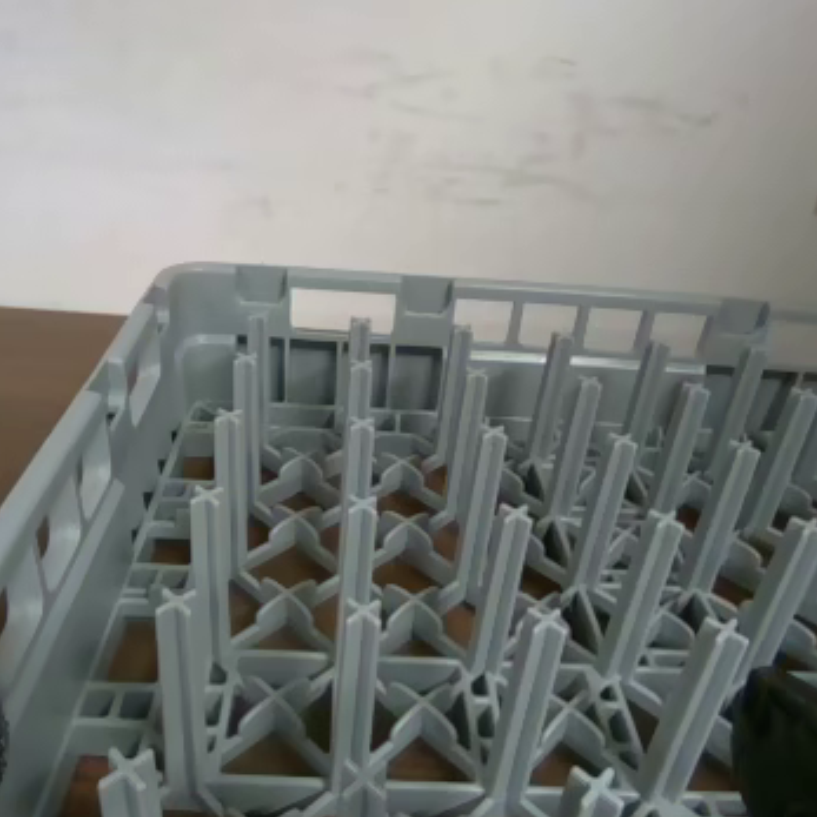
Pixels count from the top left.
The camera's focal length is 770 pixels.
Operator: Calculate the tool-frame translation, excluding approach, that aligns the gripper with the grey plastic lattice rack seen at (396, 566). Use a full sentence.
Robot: To center the grey plastic lattice rack seen at (396, 566) on the tool axis, the gripper moves 13 millimeters to the right and 142 millimeters down.
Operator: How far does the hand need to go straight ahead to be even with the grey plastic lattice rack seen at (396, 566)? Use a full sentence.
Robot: Along the tool axis, the grey plastic lattice rack sits beyond the tool tip by 231 millimeters.
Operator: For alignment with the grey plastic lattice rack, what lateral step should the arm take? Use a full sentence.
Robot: Relative to the jaws, the side-to-side position of the grey plastic lattice rack is 13 millimeters to the right.
